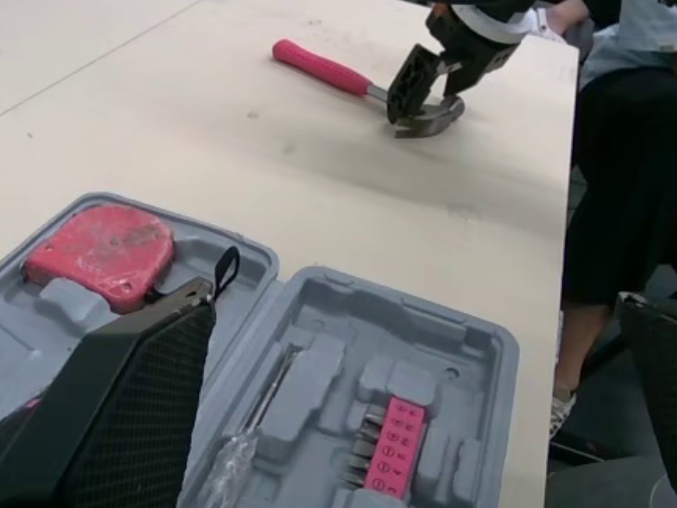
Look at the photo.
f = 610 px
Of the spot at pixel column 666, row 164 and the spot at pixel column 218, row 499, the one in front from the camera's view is the spot at pixel column 218, row 499.
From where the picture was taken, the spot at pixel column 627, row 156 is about eight hundred thirty-four millimetres away.
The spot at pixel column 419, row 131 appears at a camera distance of four hundred eighty-one millimetres.
